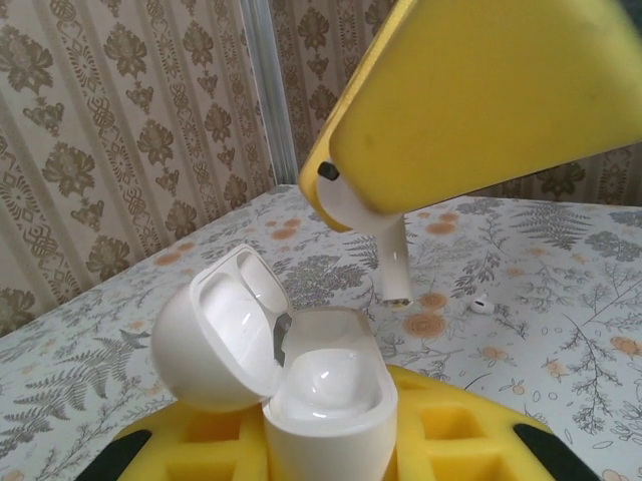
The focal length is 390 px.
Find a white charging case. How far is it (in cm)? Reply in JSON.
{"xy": [322, 385], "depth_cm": 6.3}
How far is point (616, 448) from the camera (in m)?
0.24
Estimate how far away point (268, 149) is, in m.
0.86
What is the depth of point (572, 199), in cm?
62.5
